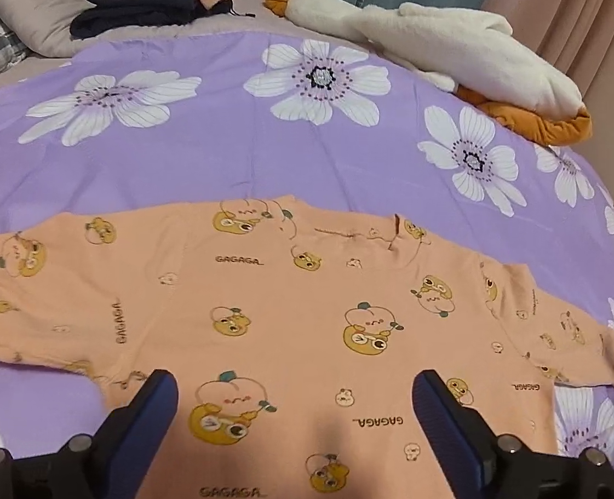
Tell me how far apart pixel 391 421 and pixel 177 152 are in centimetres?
31.4

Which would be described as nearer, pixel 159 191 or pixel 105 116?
pixel 159 191

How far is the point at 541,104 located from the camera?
54.3 cm

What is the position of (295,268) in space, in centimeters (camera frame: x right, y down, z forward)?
(-0.9, 1.4, 25.2)

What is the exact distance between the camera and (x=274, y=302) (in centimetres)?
22.7

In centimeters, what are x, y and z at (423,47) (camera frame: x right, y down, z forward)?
(24.4, -43.2, 58.6)

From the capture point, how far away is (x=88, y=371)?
0.492 feet

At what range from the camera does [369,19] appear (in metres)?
0.63

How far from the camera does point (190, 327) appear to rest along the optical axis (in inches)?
7.69

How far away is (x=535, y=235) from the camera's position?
0.43 meters

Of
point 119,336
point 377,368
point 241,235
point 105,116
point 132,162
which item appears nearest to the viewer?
point 119,336

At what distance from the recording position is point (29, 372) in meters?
0.14

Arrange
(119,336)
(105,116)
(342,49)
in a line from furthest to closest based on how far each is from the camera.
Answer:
1. (342,49)
2. (105,116)
3. (119,336)

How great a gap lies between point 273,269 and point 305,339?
60 mm

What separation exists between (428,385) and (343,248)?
18.7 centimetres

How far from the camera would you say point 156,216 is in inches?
9.78

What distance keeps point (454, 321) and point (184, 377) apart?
8.43 inches

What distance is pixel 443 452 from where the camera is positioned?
3.10 inches

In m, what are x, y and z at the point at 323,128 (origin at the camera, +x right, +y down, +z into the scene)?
(0.023, -0.164, 0.436)

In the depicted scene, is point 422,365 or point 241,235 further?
point 241,235

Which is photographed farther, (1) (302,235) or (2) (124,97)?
(2) (124,97)

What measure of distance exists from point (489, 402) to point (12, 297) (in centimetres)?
35.8

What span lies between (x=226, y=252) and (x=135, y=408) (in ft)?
0.57
